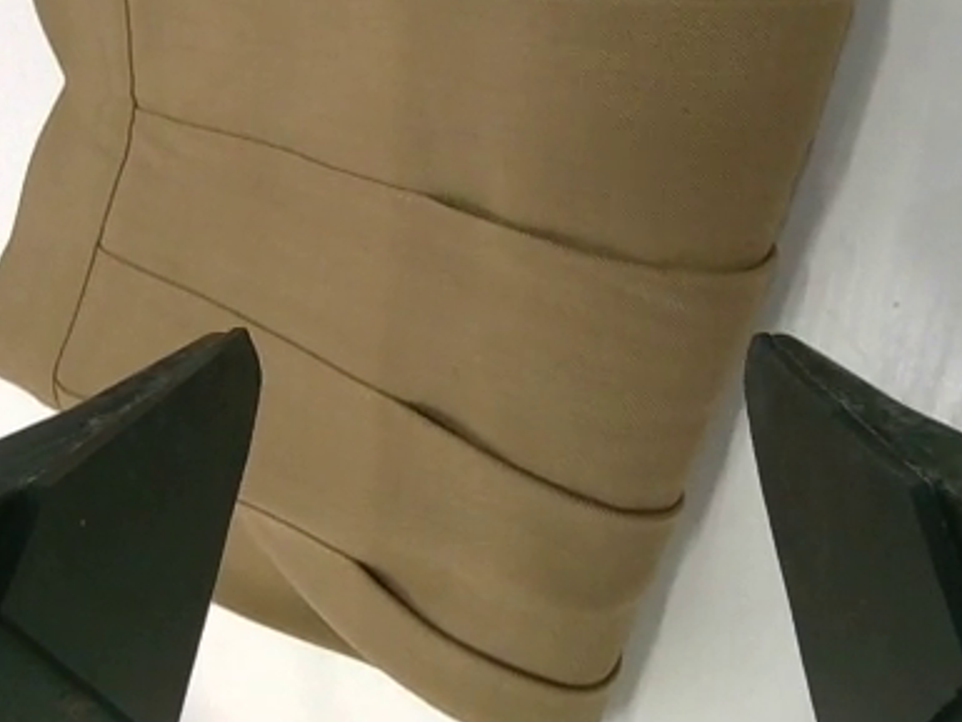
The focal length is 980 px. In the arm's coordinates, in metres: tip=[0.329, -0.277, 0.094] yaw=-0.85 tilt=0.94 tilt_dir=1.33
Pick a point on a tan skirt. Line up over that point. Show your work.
Tan skirt: at (443, 31)
Going straight down, the gripper lands at: (657, 295)
Gap right in the picture ~ -0.049 m
Gap up in the picture ~ 0.050 m
Picture right, in the arm's axes = (cos(yaw), sin(yaw)) = (cos(-0.85), sin(-0.85)) = (0.660, -0.751)
Picture up, in the arm's axes = (-sin(yaw), cos(yaw)) = (0.751, 0.660)
Move = gap right * picture right + gap up * picture up = -0.049 * (0.660, -0.751) + 0.050 * (0.751, 0.660) = (0.005, 0.070) m
Target = tip + move = (0.329, -0.277) + (0.005, 0.070) = (0.334, -0.207) m
Length of the move = sqrt(0.005**2 + 0.070**2) = 0.070 m
Lined up before moving (within 0.02 m)? 0.070 >= 0.02, so no
